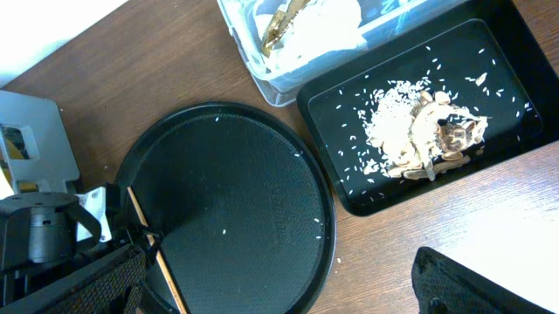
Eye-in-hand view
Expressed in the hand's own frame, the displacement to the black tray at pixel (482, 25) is 0.26 metres to the right, 0.07 metres up and 0.33 metres forward.
